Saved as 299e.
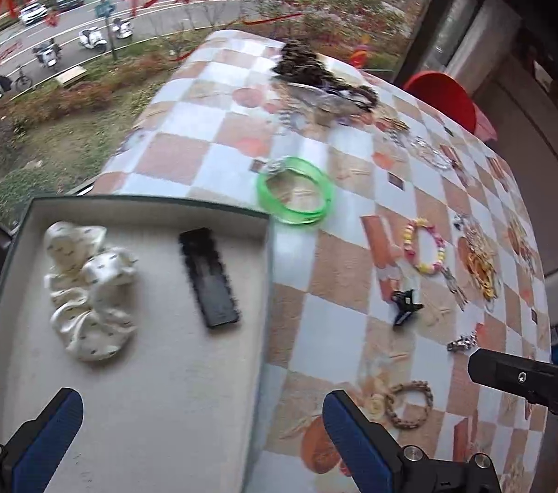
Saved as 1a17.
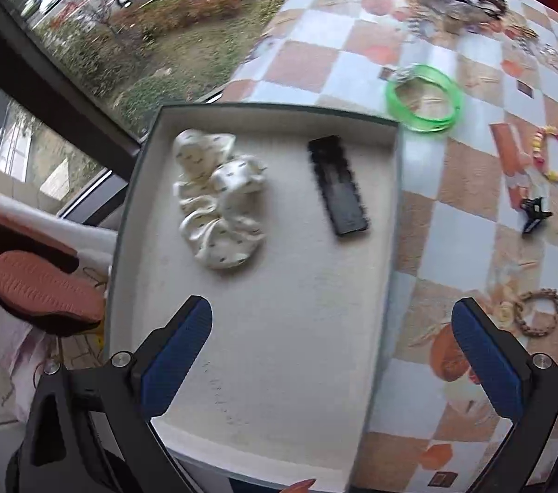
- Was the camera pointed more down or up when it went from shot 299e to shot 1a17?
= down
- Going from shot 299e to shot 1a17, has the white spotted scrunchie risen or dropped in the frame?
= risen
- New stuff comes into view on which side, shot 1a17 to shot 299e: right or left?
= right
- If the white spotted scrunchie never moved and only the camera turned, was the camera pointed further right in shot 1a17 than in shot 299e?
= no
